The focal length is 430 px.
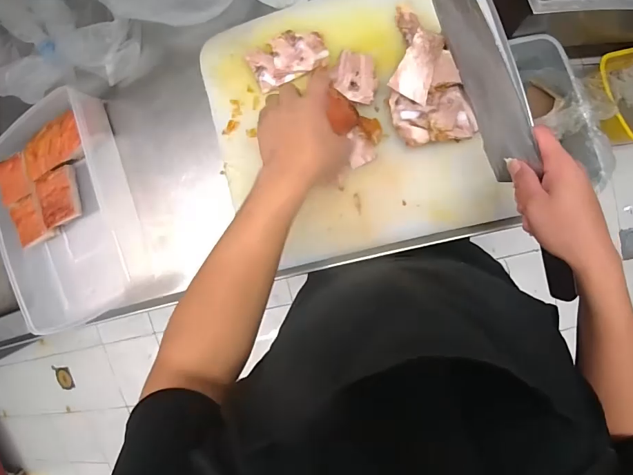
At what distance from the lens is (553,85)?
2.787ft

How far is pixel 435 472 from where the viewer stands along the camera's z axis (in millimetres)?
160

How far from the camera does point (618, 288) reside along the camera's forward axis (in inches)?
11.65

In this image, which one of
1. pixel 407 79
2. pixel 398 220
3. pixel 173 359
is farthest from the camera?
pixel 398 220

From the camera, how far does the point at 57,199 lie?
584mm

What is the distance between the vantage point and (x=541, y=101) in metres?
0.841

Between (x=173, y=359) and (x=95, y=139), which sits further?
(x=95, y=139)

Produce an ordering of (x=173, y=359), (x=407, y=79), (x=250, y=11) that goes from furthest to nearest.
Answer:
(x=250, y=11), (x=407, y=79), (x=173, y=359)

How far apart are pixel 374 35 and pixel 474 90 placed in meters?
0.207

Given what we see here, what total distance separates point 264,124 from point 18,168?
442mm

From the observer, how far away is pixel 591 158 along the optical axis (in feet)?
2.656

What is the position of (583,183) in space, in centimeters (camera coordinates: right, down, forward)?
(22.3, -5.2, 30.5)

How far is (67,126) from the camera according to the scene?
1.812ft

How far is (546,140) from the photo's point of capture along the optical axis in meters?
0.322

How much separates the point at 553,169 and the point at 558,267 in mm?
110

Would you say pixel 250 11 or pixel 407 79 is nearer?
pixel 407 79

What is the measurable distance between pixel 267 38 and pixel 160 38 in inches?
7.73

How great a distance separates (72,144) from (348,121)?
1.354 ft

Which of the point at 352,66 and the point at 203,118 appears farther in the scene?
the point at 203,118

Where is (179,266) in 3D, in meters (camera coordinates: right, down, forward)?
(-0.213, 0.042, 0.637)

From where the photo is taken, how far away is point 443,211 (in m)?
0.510

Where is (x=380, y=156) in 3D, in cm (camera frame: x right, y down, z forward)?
(7.9, -10.2, 52.1)

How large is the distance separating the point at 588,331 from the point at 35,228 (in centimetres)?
76.5
